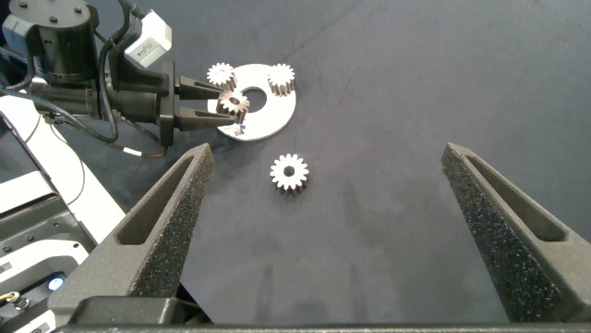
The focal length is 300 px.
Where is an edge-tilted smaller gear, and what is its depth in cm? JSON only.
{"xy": [220, 74], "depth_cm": 44.6}
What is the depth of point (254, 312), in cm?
36.4
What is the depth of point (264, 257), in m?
0.387
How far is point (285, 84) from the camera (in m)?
0.446
